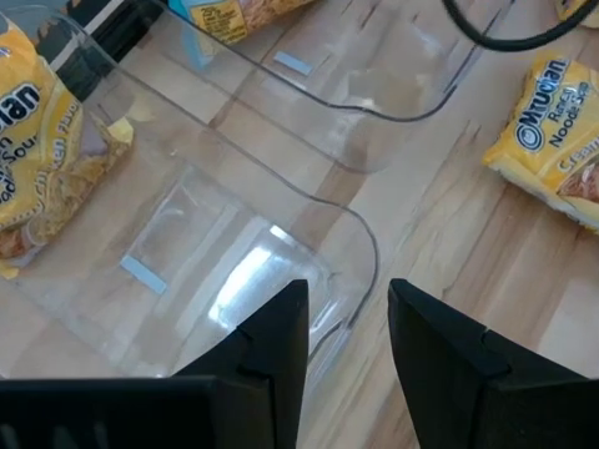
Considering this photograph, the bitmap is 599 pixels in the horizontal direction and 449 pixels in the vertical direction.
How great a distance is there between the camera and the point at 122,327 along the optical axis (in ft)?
0.943

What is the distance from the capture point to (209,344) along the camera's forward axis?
28.6 cm

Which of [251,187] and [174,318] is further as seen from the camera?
[251,187]

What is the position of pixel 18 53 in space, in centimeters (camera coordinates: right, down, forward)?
(-15.2, -9.3, 22.1)

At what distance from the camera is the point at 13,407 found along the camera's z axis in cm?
3.6

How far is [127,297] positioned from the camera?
0.962 feet

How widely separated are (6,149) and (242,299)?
0.170m

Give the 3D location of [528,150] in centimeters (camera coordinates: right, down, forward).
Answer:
(16.6, -5.4, 28.8)

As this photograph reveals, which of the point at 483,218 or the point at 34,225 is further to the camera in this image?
the point at 483,218

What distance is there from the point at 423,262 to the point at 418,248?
0.011 meters

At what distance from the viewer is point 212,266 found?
30.1 cm

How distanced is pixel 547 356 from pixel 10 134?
14.88 inches

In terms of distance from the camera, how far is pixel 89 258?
30.0cm

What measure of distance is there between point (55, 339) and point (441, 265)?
284 mm

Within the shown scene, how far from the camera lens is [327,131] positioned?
0.333 meters

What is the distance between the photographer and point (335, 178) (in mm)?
322

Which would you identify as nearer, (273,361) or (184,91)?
(273,361)
